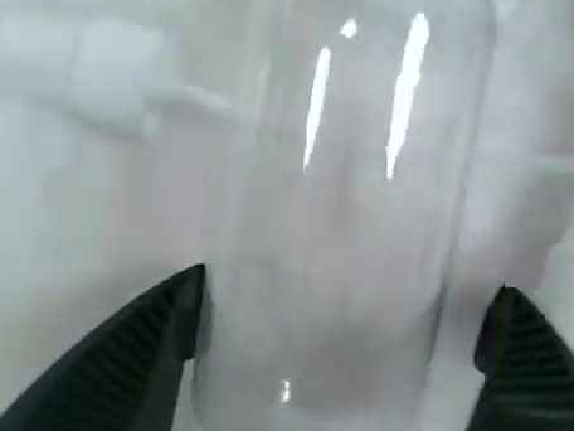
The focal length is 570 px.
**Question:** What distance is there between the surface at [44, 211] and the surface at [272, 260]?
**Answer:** 5.8 cm.

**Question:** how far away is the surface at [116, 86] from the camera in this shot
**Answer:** 13.9 cm.

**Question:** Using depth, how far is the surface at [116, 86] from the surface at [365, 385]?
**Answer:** 9.6 cm.

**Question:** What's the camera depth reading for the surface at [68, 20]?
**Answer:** 14.1 cm.

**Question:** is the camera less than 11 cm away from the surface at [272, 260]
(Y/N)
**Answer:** N.

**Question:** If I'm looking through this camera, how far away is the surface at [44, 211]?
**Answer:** 13.9 cm.

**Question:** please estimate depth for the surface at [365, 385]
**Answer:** 14.0 cm.

